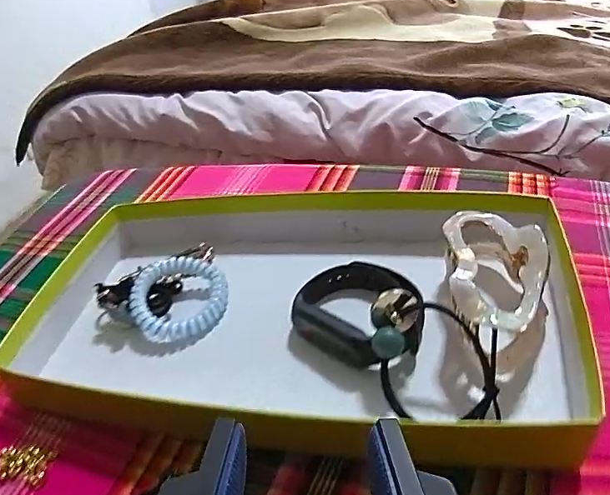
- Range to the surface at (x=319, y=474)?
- 7.5 in
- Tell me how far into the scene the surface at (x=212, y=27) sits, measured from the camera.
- 35.5 in
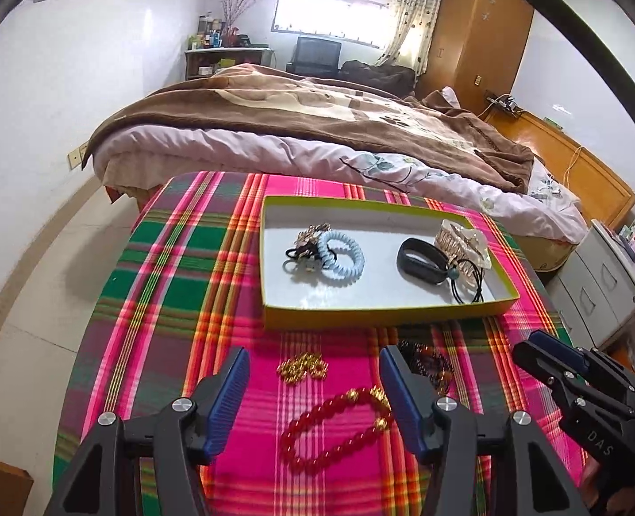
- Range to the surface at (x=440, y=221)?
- 13.8 in
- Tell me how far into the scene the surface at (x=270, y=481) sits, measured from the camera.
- 5.0 in
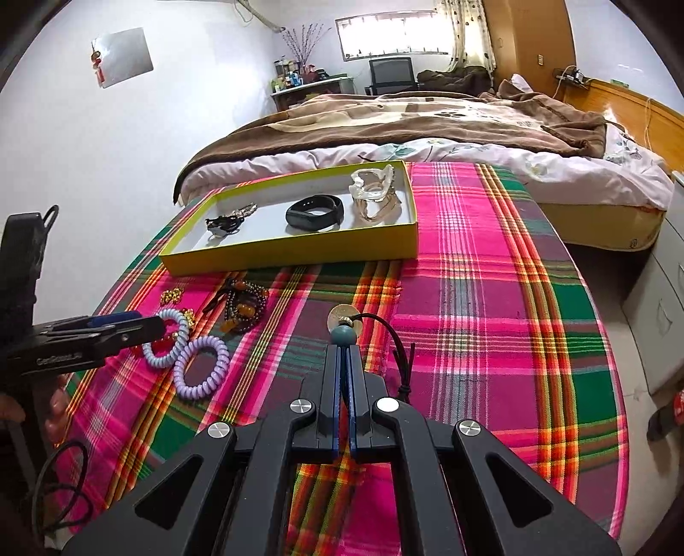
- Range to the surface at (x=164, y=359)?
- 6.9 in
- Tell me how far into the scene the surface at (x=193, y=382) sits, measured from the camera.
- 6.5 in
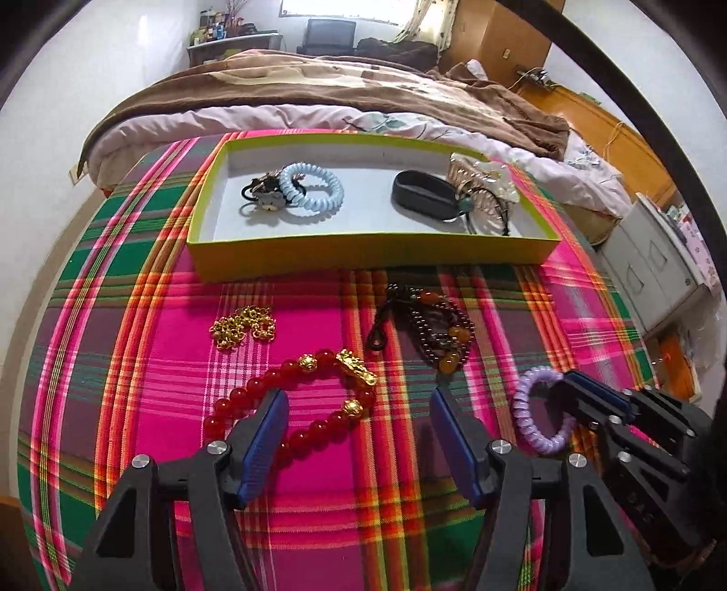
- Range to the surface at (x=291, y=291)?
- 6.3 in
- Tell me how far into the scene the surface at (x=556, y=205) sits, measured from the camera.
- 12.4 in
